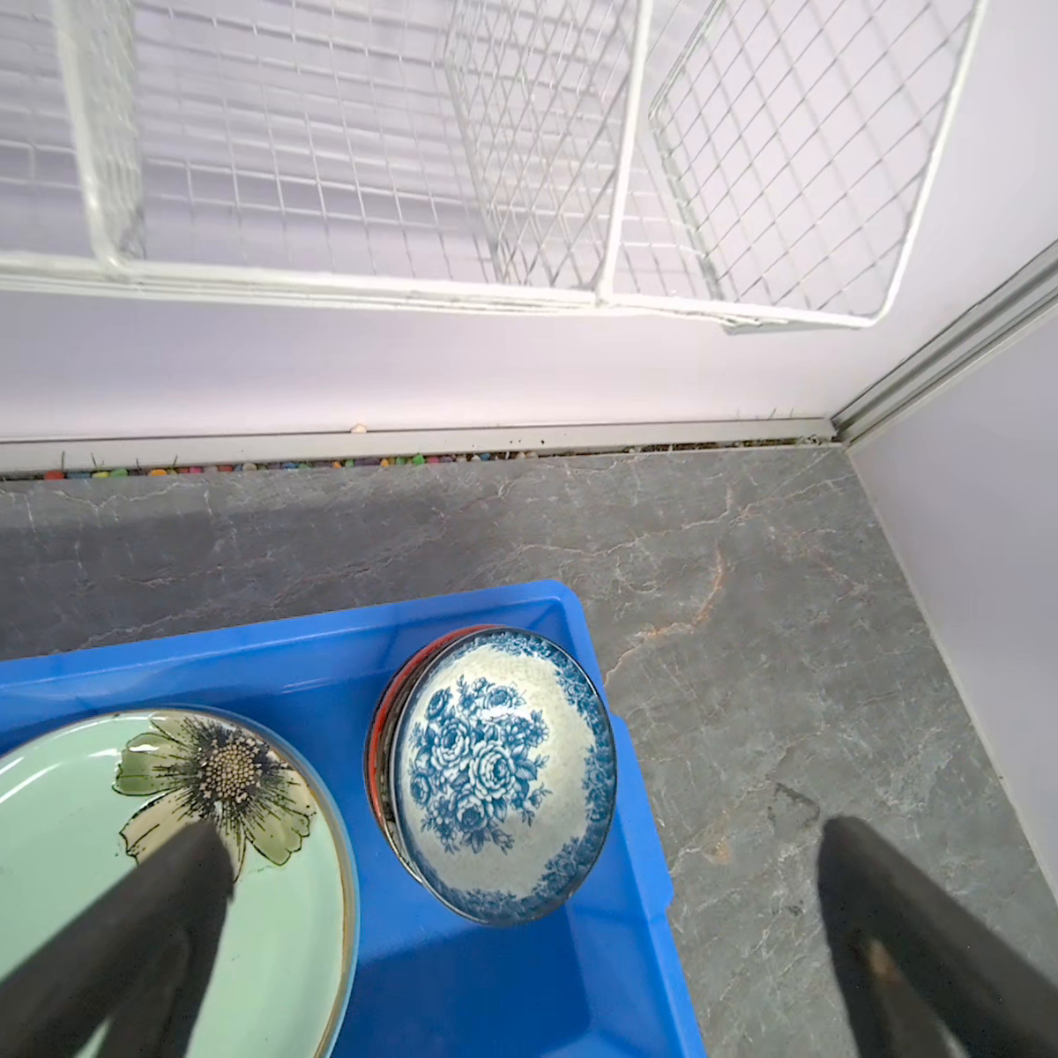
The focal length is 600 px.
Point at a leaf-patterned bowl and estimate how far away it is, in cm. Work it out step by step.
Location: (491, 740)
Endpoints: (372, 776), (615, 776)
Size in the image = 615 - 372 = 243 px
Actual size ≈ 12.0 cm
Distance from the camera = focal length · actual size / size in the image = 600 · 12.0 / 243 = 29.6 cm
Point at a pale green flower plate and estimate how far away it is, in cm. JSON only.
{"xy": [50, 824], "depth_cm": 28.1}
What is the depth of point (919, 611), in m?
0.586
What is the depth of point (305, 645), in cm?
30.4
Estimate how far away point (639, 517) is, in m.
0.519
